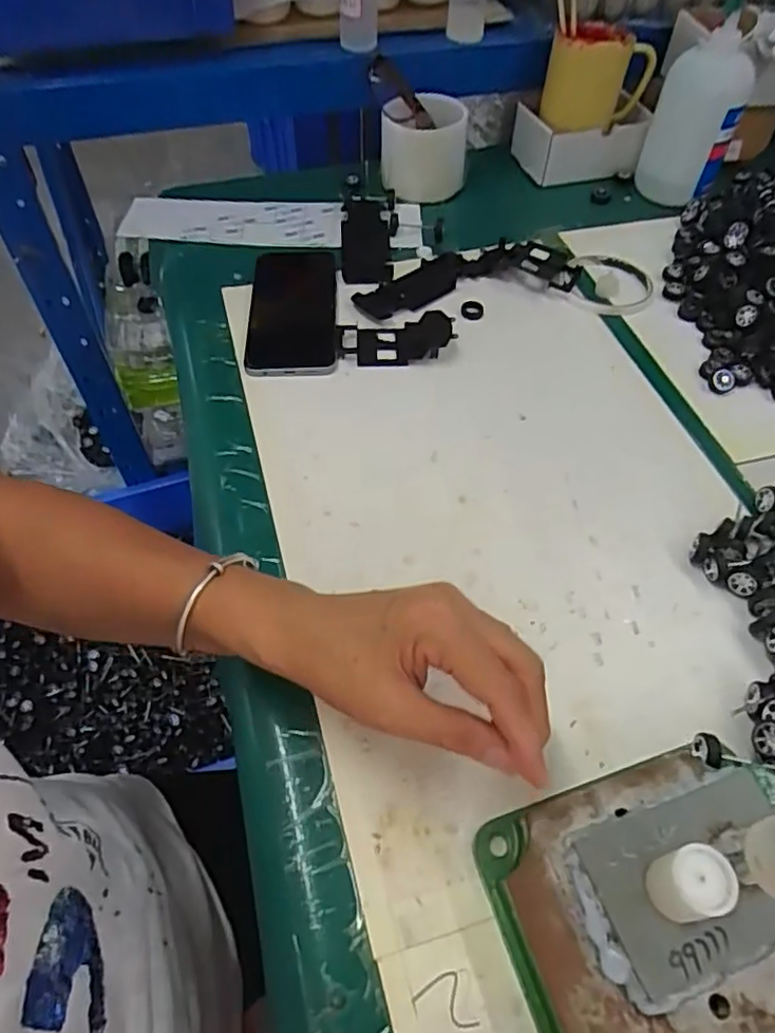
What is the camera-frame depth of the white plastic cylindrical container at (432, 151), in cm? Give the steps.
Edge pixels: (424, 93), (424, 204)
Actual size across the line of sight ≈ 11.6 cm
Apparent size = 204 − 93 = 111 px
Focal length ≈ 640 px
Depth = focal length × actual size ÷ apparent size = 640 × 11.6 ÷ 111 = 66.9 cm
